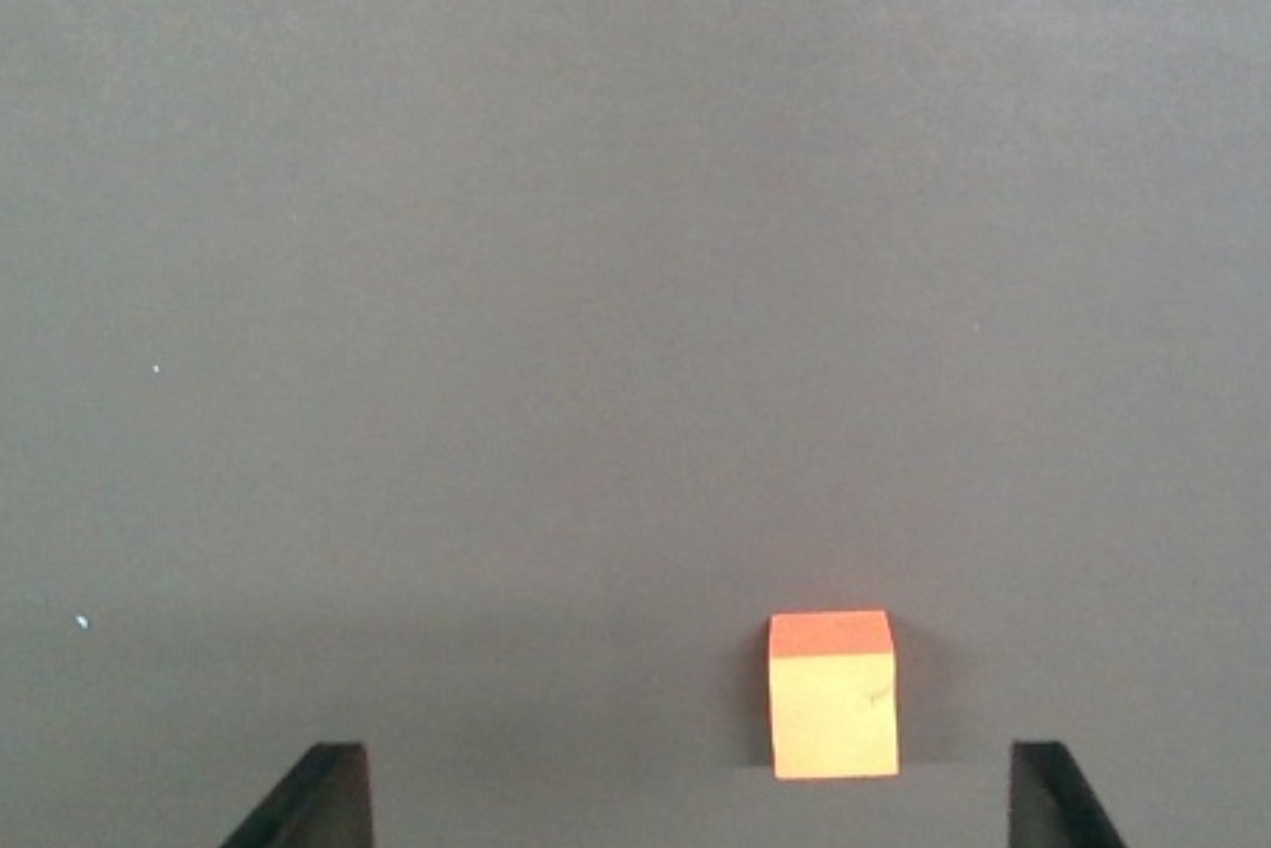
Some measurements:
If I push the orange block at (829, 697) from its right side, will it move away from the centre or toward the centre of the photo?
toward the centre
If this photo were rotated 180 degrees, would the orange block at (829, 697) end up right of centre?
no
